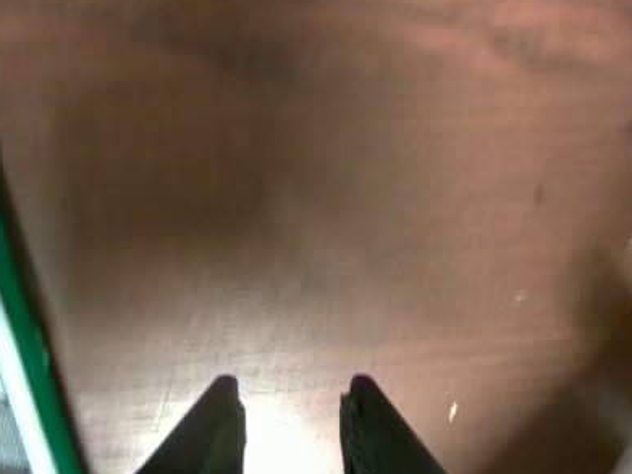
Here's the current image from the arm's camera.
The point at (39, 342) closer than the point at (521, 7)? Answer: yes
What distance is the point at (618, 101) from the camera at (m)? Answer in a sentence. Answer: From where the picture was taken, the point at (618, 101) is about 0.165 metres away.
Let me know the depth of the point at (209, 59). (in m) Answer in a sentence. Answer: Relative to the camera, the point at (209, 59) sits at a depth of 0.133 metres.
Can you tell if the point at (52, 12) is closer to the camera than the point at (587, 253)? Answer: yes
